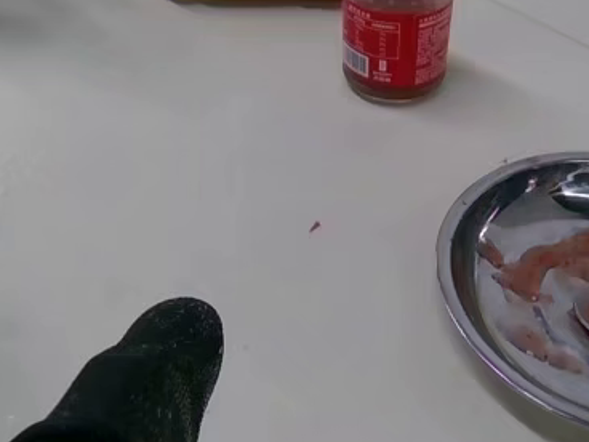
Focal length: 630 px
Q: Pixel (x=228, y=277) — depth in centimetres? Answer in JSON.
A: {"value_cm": 26.7}
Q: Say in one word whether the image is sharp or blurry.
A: Blurry
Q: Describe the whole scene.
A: A pale tabletop holds a glass jar with a red label at the top and a round, shiny metal dish at the right edge. The dish contains reddish-orange residue and some shiny metal objects, and a small reddish speck lies on the table. A dark, rounded gripper finger reaches in from the lower left.
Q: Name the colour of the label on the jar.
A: The label is red with white print.
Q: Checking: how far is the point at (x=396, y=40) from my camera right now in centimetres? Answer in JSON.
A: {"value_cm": 32.9}
